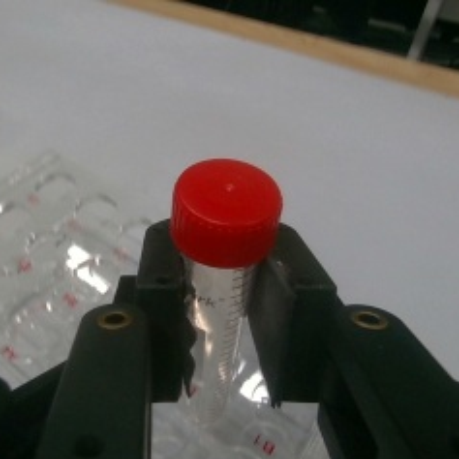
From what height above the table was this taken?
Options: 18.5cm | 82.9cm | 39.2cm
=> 18.5cm
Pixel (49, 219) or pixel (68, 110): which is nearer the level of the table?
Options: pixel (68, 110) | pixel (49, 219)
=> pixel (68, 110)
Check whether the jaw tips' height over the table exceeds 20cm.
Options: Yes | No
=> No
